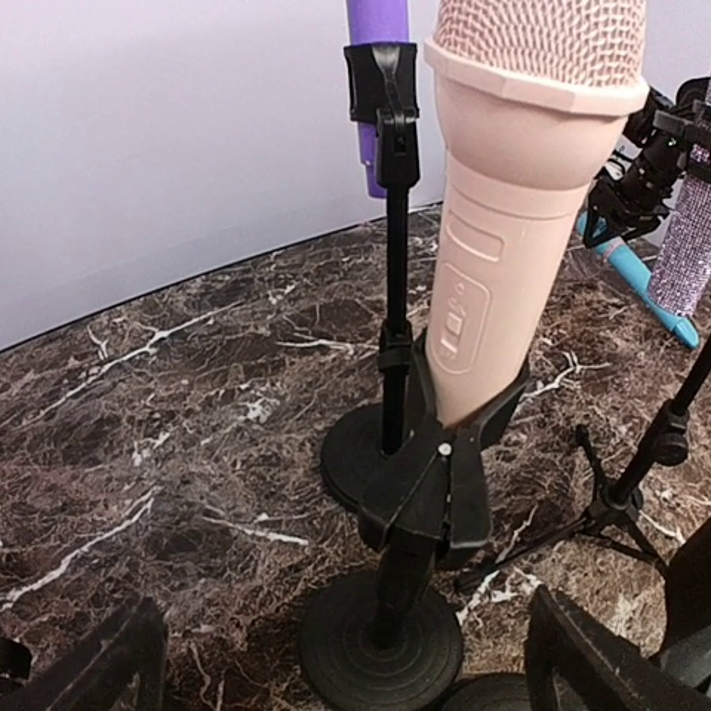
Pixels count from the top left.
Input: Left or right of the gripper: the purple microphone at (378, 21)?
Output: Right.
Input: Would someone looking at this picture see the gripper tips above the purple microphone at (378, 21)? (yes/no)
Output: No.
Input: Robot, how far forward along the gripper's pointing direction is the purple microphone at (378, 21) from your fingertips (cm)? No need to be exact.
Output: About 21 cm.
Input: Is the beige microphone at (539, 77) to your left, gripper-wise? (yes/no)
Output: No.
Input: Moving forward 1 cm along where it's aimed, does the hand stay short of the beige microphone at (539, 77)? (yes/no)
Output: Yes.
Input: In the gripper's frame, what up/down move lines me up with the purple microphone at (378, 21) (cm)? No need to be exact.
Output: Up by 16 cm.
